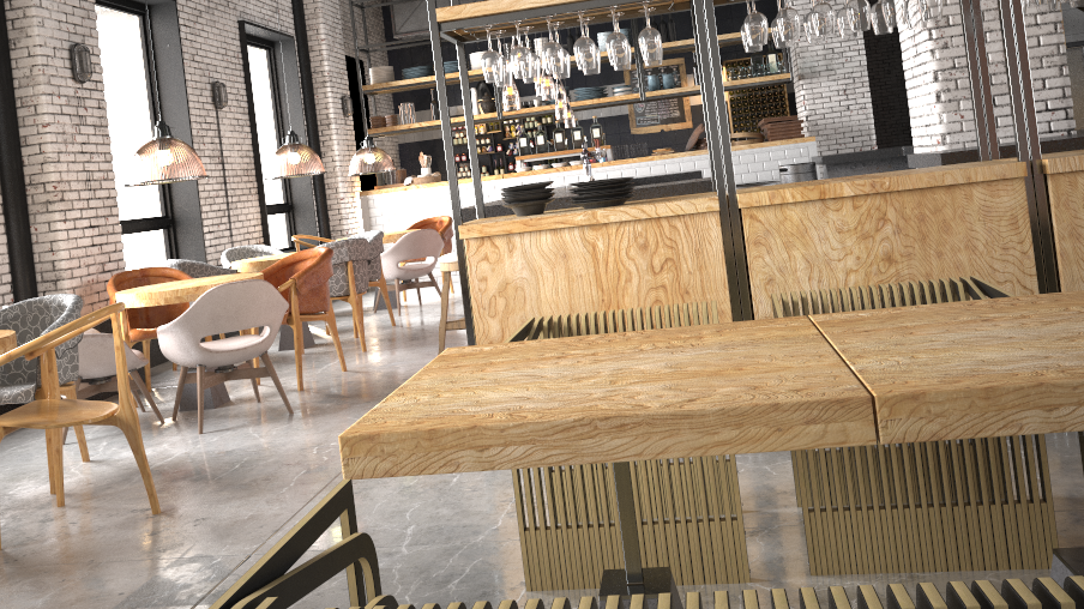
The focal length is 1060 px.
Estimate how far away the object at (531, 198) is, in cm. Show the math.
Edge pixels: (502, 199), (553, 195)
Physical size: about 24.4 cm
Size in pixels = sqrt((553 - 502)^2 + (199 - 195)^2) = 51 px
Depth = focal length * physical size / size in pixels = 1060 * 24.4 / 51 = 507.1 cm
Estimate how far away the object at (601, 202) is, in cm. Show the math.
Edge pixels: (572, 200), (630, 197)
Physical size: about 27.3 cm
Size in pixels = sqrt((630 - 572)^2 + (200 - 197)^2) = 58 px
Depth = focal length * physical size / size in pixels = 1060 * 27.3 / 58 = 498.9 cm
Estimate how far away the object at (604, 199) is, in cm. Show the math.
Edge pixels: (570, 200), (631, 199)
Physical size: about 28.3 cm
Size in pixels = sqrt((631 - 570)^2 + (200 - 199)^2) = 61 px
Depth = focal length * physical size / size in pixels = 1060 * 28.3 / 61 = 491.8 cm
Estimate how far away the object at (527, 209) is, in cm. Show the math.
Edge pixels: (506, 204), (550, 200)
Physical size: about 21.0 cm
Size in pixels = sqrt((550 - 506)^2 + (204 - 200)^2) = 44 px
Depth = focal length * physical size / size in pixels = 1060 * 21.0 / 44 = 505.9 cm
